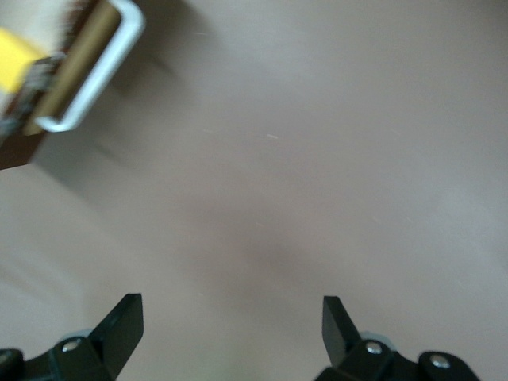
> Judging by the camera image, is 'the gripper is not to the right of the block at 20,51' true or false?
False
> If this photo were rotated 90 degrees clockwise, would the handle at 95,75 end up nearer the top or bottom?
Top
